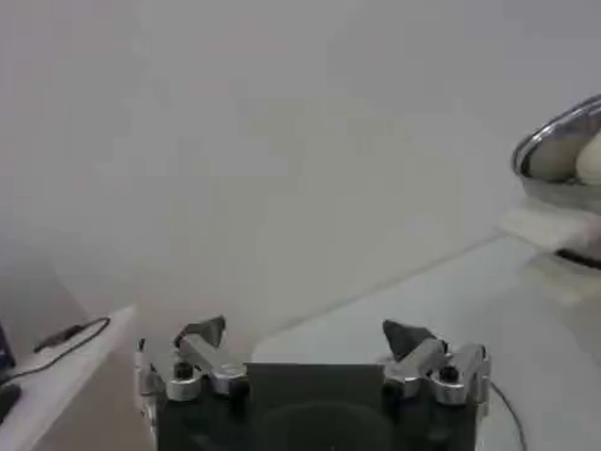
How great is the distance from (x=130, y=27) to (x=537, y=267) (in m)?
0.659

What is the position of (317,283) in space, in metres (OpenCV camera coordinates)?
(0.032, 0.111, 0.777)

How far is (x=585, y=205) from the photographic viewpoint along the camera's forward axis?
0.305 metres

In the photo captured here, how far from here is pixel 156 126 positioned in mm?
687

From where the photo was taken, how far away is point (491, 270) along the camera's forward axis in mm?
656

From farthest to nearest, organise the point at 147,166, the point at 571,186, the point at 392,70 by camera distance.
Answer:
the point at 147,166, the point at 392,70, the point at 571,186

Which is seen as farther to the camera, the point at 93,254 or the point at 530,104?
the point at 93,254

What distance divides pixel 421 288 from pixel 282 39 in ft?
1.550

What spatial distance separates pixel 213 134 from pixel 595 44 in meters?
0.608

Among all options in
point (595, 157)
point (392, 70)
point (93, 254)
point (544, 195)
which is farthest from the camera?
point (93, 254)

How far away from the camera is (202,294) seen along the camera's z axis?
79.5 centimetres

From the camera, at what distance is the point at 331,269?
76.6 centimetres

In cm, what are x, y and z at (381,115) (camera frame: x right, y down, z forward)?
(13.3, -18.1, 67.1)

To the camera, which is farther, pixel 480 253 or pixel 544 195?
pixel 480 253

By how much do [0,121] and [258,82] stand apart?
469 millimetres

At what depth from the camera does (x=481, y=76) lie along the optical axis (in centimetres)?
64.4

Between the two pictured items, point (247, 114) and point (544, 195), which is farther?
point (247, 114)

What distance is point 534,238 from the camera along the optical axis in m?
0.322

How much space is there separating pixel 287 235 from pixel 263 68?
29.2 centimetres

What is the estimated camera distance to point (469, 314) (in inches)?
23.24

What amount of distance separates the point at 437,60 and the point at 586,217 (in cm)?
41.9

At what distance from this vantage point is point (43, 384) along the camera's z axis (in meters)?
0.539

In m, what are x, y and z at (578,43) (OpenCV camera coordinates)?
(0.419, -0.274, 0.622)
